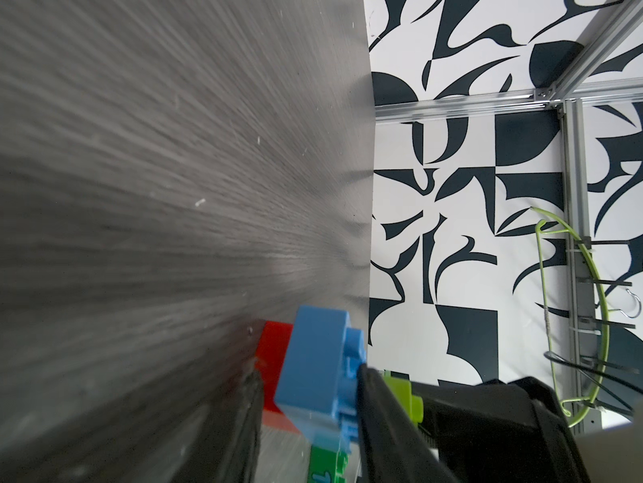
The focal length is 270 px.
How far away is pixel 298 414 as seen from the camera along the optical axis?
0.283 ft

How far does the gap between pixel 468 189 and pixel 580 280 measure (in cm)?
28.3

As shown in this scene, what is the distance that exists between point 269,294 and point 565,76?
0.82 m

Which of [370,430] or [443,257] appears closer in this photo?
[370,430]

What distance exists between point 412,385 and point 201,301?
0.382ft

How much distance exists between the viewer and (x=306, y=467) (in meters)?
0.19

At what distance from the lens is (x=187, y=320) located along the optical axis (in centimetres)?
7.1

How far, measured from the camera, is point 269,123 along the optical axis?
0.366 ft

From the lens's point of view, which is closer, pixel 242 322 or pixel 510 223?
pixel 242 322

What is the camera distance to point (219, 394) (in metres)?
0.09

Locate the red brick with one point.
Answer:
(275,355)

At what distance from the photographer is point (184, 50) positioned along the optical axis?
2.49 inches

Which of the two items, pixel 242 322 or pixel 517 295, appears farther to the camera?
pixel 517 295

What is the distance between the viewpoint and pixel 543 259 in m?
0.64

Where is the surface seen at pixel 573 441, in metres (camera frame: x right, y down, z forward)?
(0.117, 0.088, 0.136)

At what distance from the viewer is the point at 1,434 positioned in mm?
36

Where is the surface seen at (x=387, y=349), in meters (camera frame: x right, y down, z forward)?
(0.164, 0.254, 0.700)

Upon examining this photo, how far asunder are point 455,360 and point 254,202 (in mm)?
706
